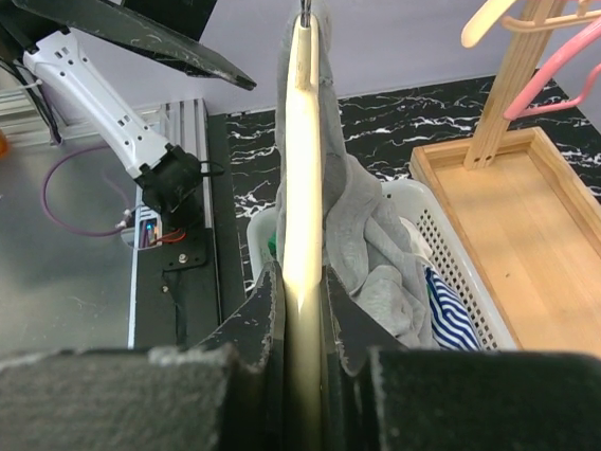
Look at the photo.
1. Of the two, pixel (106, 313) and pixel (57, 188), which one is farther back?
pixel (57, 188)
2. Is pixel (421, 109) set back farther from the camera than pixel (242, 258)? Reply YES or NO.
YES
3. From where this photo was taken, how far away is pixel (534, 267)? (Unit: m)
0.612
